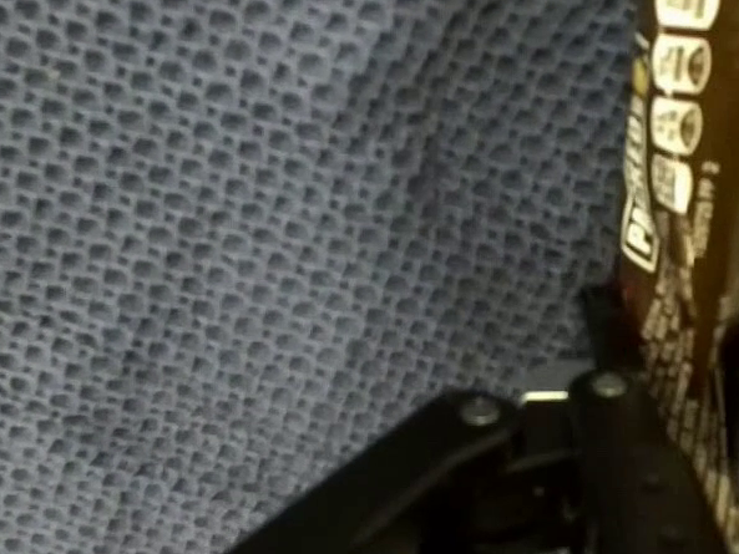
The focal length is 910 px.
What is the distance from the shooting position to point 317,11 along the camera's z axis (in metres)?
0.150

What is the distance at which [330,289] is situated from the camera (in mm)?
170

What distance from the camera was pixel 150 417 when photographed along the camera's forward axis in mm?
188

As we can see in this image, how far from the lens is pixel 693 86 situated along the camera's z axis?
11.4 cm

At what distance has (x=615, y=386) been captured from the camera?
4.70 inches

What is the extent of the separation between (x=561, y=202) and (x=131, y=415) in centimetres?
9.4

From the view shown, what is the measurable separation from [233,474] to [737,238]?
4.50 inches

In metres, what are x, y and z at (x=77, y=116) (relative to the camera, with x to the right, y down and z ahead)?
(-0.049, -0.028, 0.164)

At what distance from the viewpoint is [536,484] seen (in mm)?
119

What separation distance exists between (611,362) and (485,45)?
2.21 inches

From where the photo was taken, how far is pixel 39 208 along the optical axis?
17.3 centimetres

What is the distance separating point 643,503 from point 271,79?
96 millimetres

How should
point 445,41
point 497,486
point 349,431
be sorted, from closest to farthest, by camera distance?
point 497,486 → point 445,41 → point 349,431

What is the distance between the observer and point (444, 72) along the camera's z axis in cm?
15.1

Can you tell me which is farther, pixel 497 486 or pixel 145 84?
pixel 145 84

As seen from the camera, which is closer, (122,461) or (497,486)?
(497,486)

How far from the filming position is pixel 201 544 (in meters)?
0.200

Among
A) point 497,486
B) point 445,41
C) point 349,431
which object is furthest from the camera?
point 349,431

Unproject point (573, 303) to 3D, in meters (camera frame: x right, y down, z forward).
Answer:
(0.038, 0.005, 0.167)

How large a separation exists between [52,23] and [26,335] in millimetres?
61

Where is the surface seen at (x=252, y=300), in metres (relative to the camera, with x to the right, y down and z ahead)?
(-0.021, 0.004, 0.174)

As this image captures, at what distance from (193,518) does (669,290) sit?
114 millimetres

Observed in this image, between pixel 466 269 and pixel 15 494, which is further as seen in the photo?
pixel 15 494
